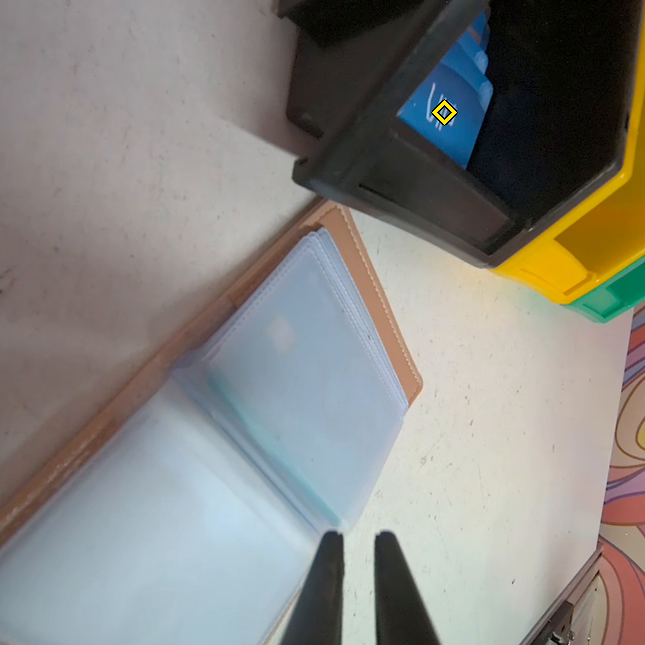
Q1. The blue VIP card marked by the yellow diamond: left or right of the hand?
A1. right

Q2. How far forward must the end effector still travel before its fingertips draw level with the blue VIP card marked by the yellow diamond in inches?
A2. 5.2

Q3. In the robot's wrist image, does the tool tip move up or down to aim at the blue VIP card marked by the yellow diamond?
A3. up

